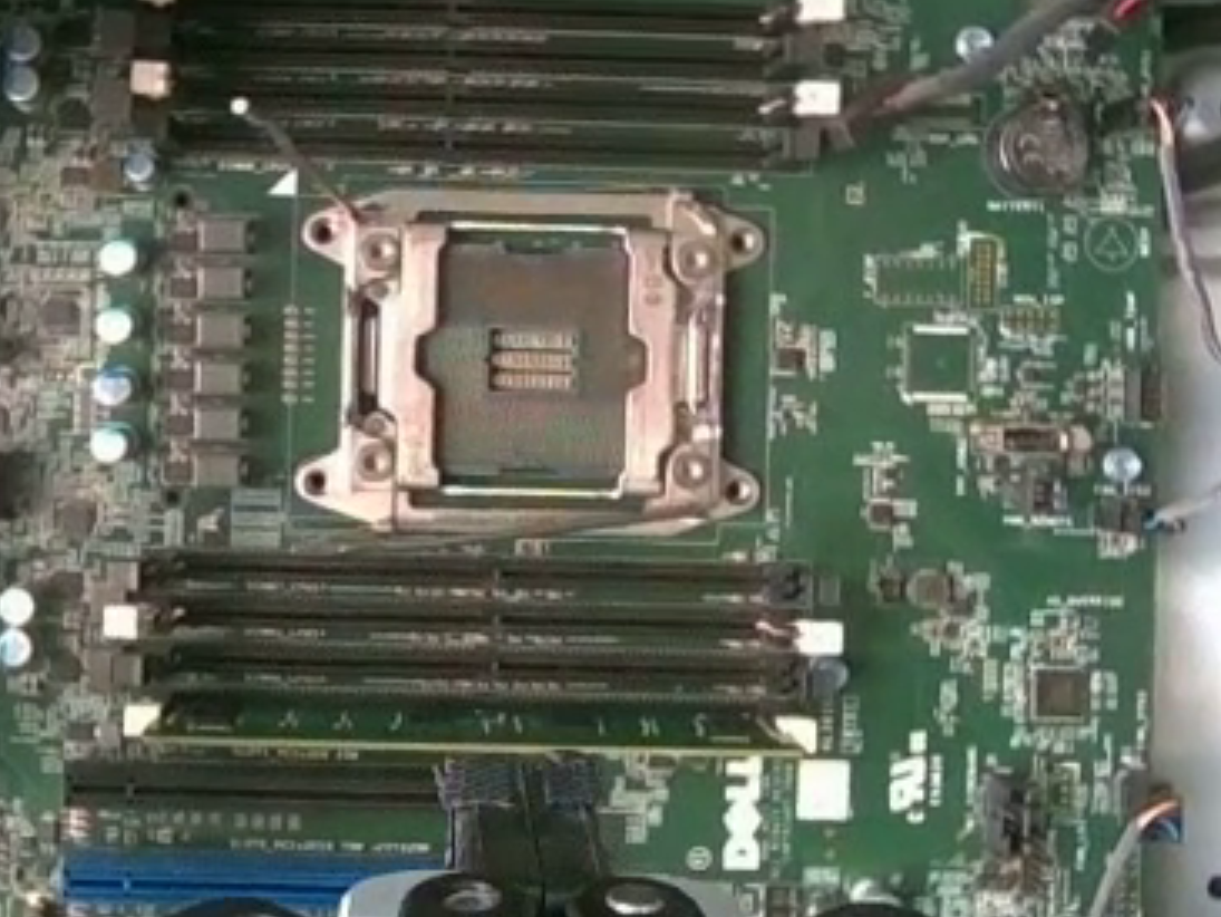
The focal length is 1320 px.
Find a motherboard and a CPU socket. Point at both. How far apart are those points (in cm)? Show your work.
Motherboard: pixel (419, 366), depth ~ 29.4 cm
CPU socket: pixel (530, 332), depth ~ 29.5 cm
Gap across the image ~ 2.6 cm
Depth gap = 29.5 - 29.4 = 0.1 cm
Total distance = sqrt(gap across the image**2 + depth gap**2) = sqrt(2.6**2 + 0.1**2) = 2.6 cm
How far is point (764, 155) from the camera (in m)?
0.296
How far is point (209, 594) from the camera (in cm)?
29.2
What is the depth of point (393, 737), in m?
0.293
